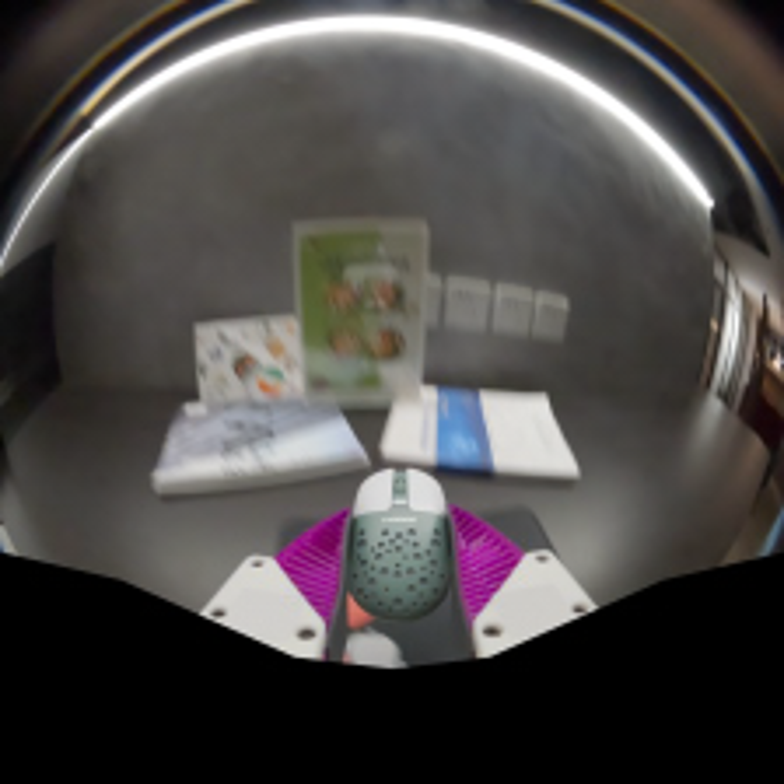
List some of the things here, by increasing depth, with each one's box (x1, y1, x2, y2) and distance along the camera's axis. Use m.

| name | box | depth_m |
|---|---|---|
| blue and white book | [150, 399, 368, 494] | 0.397 |
| green framed poster | [294, 217, 430, 406] | 0.467 |
| blue and white book | [382, 385, 581, 480] | 0.471 |
| white illustrated card | [196, 315, 304, 402] | 0.525 |
| white wall socket | [427, 273, 444, 329] | 0.554 |
| white wall socket | [444, 276, 490, 332] | 0.569 |
| white wall socket | [494, 284, 536, 340] | 0.580 |
| white wall socket | [532, 290, 570, 343] | 0.593 |

